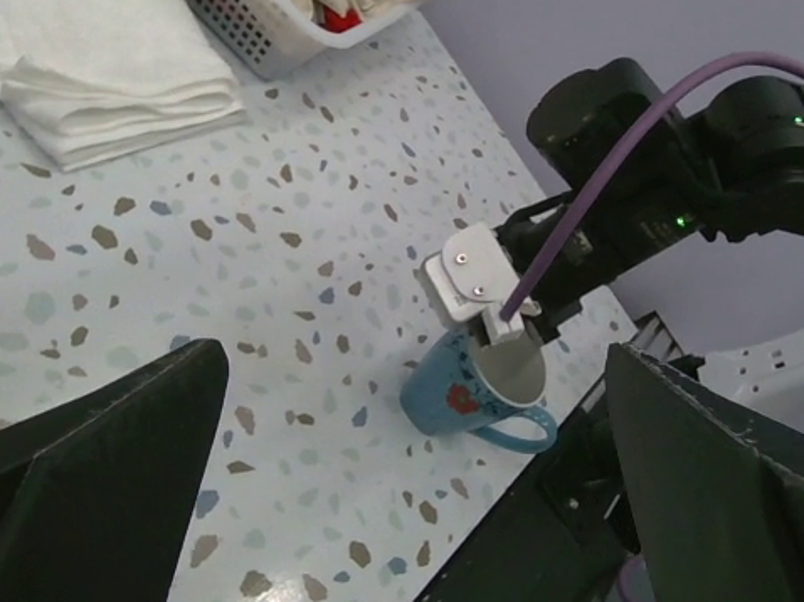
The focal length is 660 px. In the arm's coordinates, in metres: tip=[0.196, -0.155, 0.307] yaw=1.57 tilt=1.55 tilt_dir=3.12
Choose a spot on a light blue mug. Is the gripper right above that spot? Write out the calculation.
Light blue mug: pixel (466, 385)
Where the gripper would land: (58, 588)
Error right in the image ≈ 0.205 m
Error up in the image ≈ 0.145 m
Image right, in the arm's axes = (cos(yaw), sin(yaw)) = (cos(1.57), sin(1.57)) = (0.001, 1.000)
Image up, in the arm's axes = (-sin(yaw), cos(yaw)) = (-1.000, 0.001)
Move = error right × image right + error up × image up = 0.205 × (0.001, 1.000) + 0.145 × (-1.000, 0.001) = (-0.145, 0.205) m
Goal = tip + move = (0.196, -0.155) + (-0.145, 0.205) = (0.051, 0.050) m
Length of the move = √((-0.145)² + 0.205²) = 0.251 m
Lined up (within 0.02 m)? 0.251 ≥ 0.02, so no
